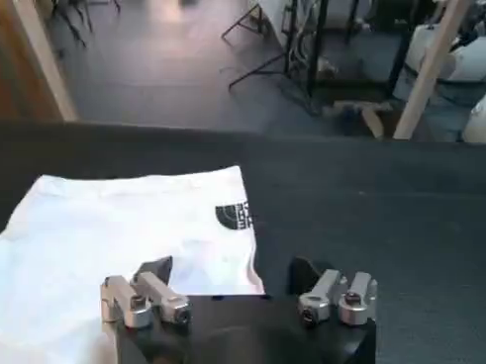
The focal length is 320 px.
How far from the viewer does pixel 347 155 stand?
1.012 feet

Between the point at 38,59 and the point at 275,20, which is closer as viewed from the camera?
the point at 38,59

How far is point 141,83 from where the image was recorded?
2316mm

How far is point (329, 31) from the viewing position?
3235 millimetres

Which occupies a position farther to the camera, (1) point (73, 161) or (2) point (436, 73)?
(2) point (436, 73)

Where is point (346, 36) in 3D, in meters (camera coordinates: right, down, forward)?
(0.969, -1.381, 3.133)

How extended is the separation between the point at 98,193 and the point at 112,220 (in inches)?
1.35

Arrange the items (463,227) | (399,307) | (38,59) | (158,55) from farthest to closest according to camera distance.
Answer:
(158,55), (38,59), (463,227), (399,307)

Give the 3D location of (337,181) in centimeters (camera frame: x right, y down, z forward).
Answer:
(7.9, 0.0, 28.1)

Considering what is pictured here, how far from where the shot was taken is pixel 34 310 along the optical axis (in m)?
0.185

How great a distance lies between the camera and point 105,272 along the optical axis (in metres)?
0.207

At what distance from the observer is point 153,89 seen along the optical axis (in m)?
2.248

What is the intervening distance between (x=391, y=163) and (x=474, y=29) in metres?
1.607

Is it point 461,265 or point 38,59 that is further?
point 38,59

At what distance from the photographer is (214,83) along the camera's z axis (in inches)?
91.03

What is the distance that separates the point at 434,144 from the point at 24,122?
17.03 inches

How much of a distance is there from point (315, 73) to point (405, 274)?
78.73 inches

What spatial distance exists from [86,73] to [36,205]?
2.588 metres

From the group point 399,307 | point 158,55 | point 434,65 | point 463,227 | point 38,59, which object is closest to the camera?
point 399,307

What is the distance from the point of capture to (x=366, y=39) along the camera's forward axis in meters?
3.085

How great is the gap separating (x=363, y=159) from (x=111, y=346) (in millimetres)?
252

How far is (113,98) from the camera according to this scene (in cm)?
214.7

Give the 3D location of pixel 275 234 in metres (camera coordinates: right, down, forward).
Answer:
(0.023, 0.038, 0.237)
